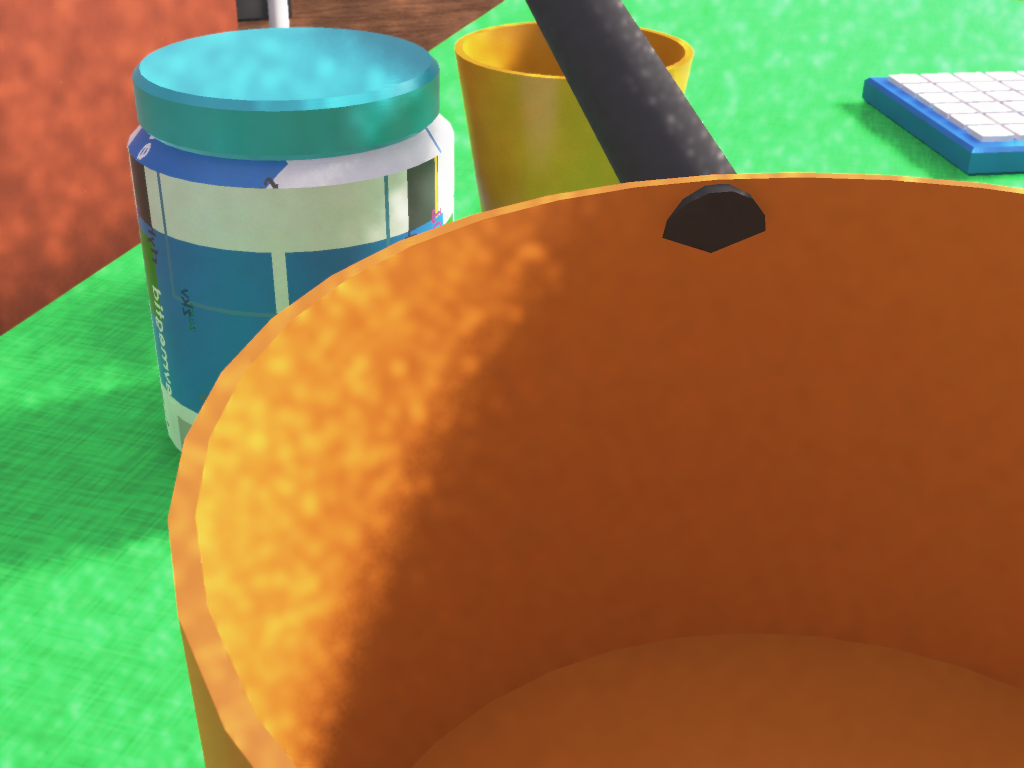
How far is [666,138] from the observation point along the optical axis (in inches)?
10.08

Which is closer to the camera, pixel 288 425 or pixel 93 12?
pixel 288 425

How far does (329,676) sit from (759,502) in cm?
10.8

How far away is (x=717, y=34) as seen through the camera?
0.843 m

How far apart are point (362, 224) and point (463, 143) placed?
0.326 meters

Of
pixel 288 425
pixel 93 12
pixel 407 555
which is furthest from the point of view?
pixel 93 12

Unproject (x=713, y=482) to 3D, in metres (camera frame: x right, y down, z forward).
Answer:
(0.044, 0.022, 0.273)

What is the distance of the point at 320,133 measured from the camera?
0.987 feet

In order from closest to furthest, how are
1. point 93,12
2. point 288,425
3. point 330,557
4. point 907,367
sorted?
point 288,425, point 330,557, point 907,367, point 93,12

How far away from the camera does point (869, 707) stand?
0.892 ft

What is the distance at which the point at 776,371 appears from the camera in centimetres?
26.2

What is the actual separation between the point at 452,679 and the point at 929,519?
109 mm

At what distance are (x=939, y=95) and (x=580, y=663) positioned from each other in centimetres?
47.7

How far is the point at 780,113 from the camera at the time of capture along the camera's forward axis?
2.235ft

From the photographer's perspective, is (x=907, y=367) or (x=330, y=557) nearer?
(x=330, y=557)

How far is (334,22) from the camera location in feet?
8.561

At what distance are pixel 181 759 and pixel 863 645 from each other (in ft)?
0.508

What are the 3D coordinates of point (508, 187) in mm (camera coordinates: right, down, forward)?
(-1, -71, 450)

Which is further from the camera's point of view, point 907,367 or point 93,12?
point 93,12

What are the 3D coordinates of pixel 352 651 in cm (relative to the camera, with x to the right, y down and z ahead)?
(-2.9, 4.8, 22.3)

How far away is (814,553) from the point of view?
282 millimetres

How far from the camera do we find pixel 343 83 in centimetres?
31.1

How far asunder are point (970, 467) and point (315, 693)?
0.144 meters
